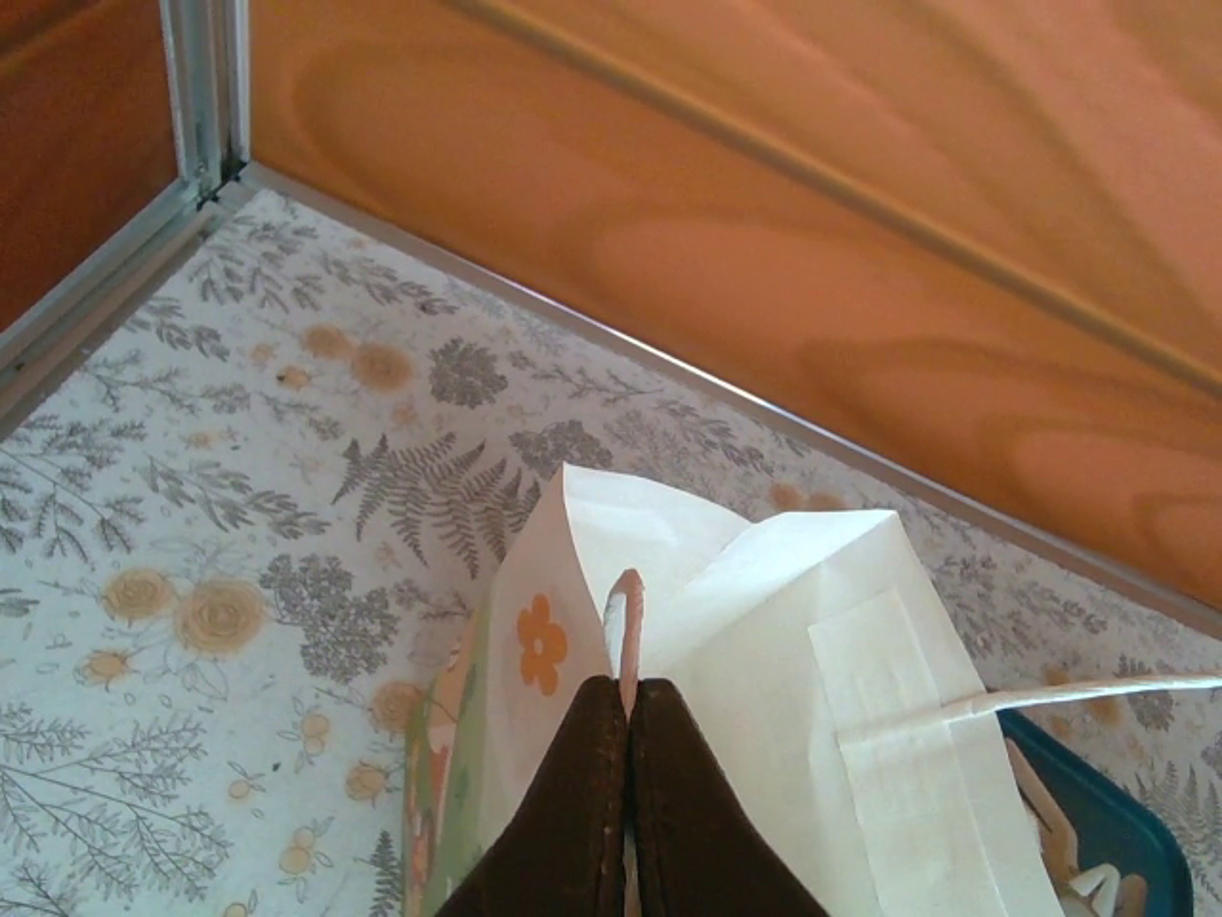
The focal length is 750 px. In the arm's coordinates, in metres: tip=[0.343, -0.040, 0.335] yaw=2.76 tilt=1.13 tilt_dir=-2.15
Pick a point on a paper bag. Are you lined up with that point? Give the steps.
Paper bag: pixel (799, 629)
Spot straight below the gripper: (355, 911)
Error right in the picture ≈ 0.104 m
Error up in the picture ≈ 0.068 m
Picture right, in the arm's axes = (cos(yaw), sin(yaw)) = (cos(2.76), sin(2.76)) = (-0.928, 0.372)
Picture up, in the arm's axes = (-sin(yaw), cos(yaw)) = (-0.372, -0.928)
Move = error right × picture right + error up × picture up = 0.104 × (-0.928, 0.372) + 0.068 × (-0.372, -0.928) = (-0.122, -0.024) m
Goal = tip + move = (0.343, -0.040) + (-0.122, -0.024) = (0.221, -0.064) m
Distance to move = √((-0.122)² + (-0.024)²) = 0.124 m
Lined up (within 0.02 m)? 0.124 ≥ 0.02, so no
